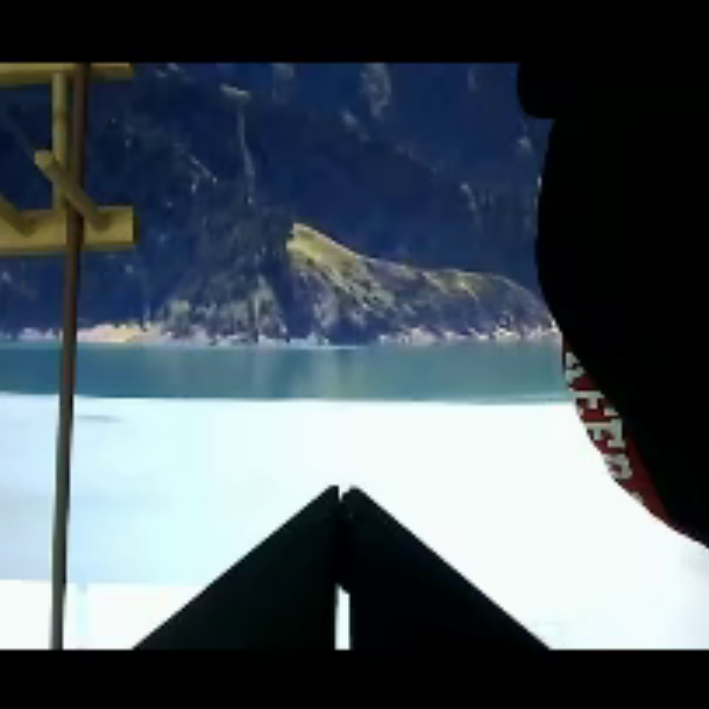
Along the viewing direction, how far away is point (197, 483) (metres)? 0.430
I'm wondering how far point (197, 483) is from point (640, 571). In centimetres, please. 22.7
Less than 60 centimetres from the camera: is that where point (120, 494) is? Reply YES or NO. YES.
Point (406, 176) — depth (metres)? 0.466
